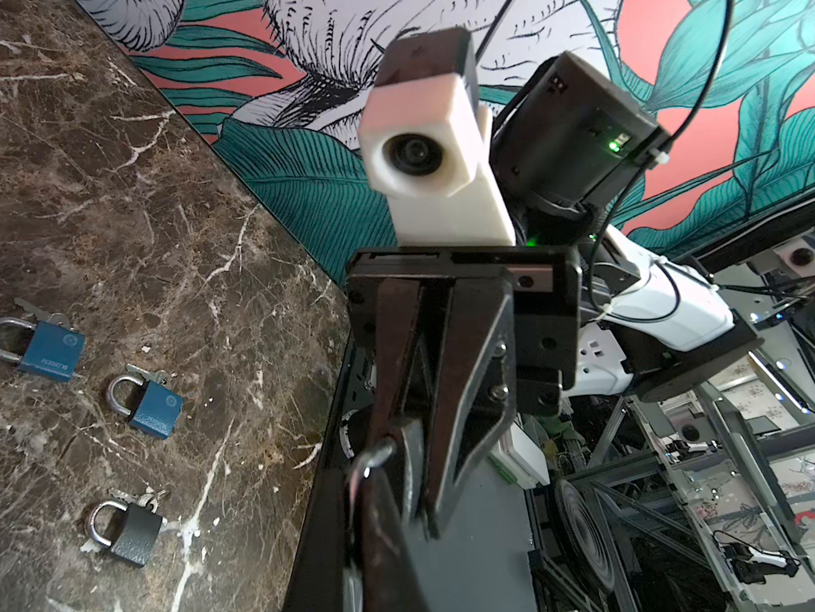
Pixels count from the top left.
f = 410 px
> Would the padlock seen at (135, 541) have a bigger row number than the lock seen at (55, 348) in an image array where row 0 is the top?
a) no
b) yes
b)
> Does dragging the lock leftward take it away from the middle of the image?
a) yes
b) no
a)
